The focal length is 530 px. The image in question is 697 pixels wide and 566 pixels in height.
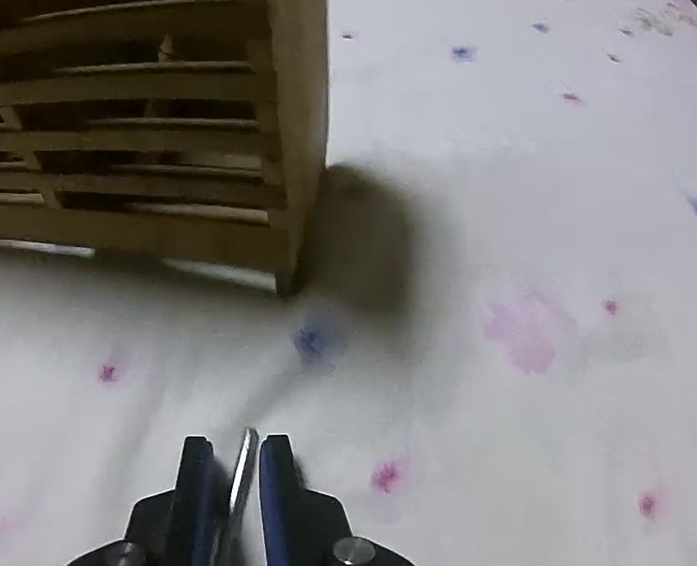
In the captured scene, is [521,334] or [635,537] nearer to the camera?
[635,537]

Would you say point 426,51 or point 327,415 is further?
point 426,51

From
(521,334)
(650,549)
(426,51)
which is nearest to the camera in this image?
(650,549)

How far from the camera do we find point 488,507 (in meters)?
0.117

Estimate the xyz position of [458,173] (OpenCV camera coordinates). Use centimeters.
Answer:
(4.1, -4.0, 18.9)

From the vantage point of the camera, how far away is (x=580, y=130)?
0.695ft

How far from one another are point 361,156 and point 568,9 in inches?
9.12

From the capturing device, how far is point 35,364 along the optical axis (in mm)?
134

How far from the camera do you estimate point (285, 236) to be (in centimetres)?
13.8

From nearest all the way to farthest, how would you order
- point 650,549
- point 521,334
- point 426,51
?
point 650,549
point 521,334
point 426,51

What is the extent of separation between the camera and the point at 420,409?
0.133 metres

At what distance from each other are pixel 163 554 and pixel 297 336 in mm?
77

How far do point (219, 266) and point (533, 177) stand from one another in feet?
0.393

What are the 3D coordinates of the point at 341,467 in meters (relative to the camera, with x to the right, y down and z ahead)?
(-0.001, 0.044, 0.123)

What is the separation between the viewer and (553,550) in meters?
0.110

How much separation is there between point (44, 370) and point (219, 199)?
0.072 meters

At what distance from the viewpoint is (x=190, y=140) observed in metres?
0.115

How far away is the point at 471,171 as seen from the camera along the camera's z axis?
190 millimetres

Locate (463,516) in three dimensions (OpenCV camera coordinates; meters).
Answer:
(0.030, 0.054, 0.116)

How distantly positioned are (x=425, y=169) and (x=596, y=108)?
108mm

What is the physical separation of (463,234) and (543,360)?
0.050m

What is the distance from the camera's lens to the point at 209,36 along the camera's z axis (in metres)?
0.094

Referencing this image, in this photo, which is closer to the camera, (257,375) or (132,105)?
(132,105)
